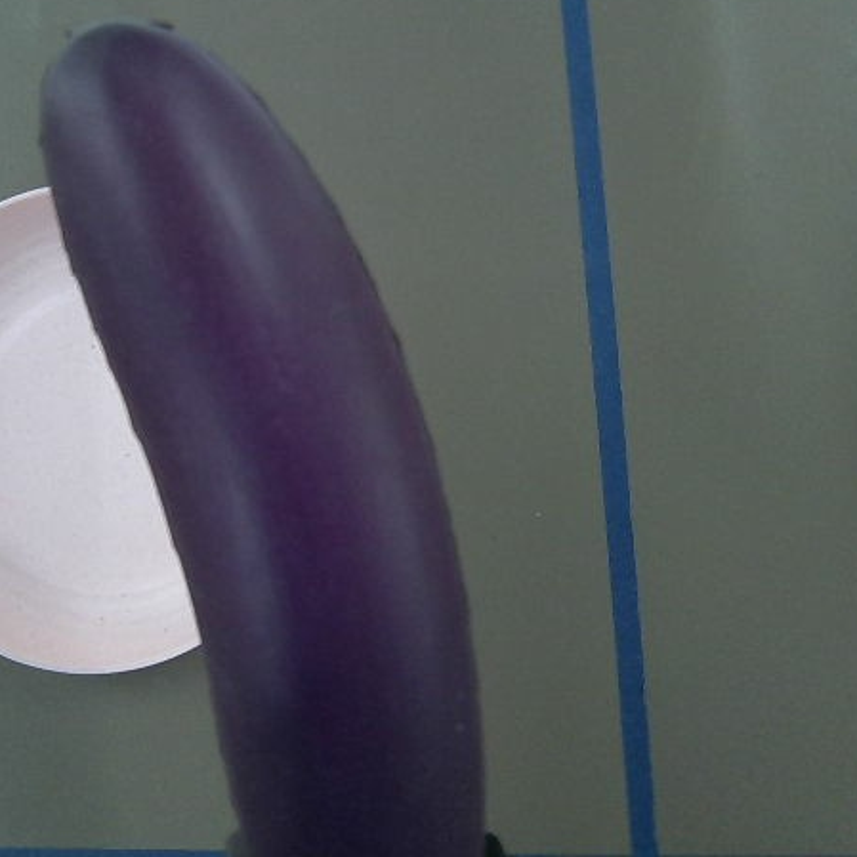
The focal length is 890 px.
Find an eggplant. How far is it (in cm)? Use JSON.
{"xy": [245, 331], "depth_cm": 9.7}
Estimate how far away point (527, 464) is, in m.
0.362
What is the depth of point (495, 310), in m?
0.365
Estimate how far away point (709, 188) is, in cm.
35.2
